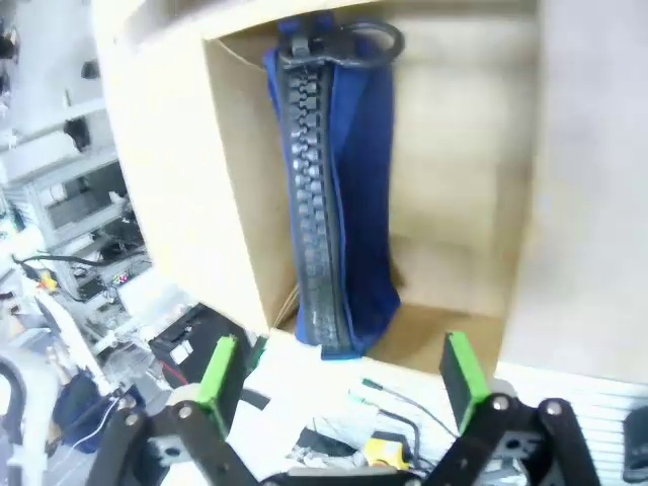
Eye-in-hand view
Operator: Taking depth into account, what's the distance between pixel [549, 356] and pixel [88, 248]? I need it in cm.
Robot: About 235.9 cm, straight-line.
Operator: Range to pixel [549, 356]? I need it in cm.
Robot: I'd estimate 26.5 cm.
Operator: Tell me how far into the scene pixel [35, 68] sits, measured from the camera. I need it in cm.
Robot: It's roughly 220.8 cm from the lens.
